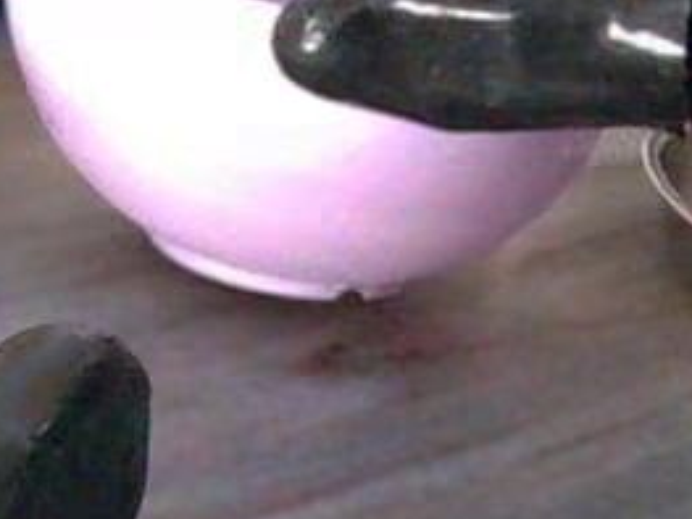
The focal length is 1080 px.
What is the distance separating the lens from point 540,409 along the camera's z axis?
22.7 centimetres

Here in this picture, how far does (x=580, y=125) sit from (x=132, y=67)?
0.079 metres

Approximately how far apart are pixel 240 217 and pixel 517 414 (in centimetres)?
7.3

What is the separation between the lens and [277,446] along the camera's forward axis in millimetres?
202

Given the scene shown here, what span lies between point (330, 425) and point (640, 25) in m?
0.099

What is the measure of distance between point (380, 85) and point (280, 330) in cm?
8.5

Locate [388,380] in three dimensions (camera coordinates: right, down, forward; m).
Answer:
(0.009, 0.026, 0.227)

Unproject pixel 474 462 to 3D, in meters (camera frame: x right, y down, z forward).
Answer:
(0.026, 0.041, 0.207)

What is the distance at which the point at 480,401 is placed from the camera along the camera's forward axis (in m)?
0.226

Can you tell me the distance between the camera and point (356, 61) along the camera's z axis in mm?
165

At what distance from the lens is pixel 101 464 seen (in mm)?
89

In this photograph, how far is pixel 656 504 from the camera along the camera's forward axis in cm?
20.5

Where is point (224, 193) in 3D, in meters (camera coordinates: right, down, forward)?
(-0.022, -0.012, 0.198)

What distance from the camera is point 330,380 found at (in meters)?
0.224

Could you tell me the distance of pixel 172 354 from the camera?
0.223 meters

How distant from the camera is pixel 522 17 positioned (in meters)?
0.157
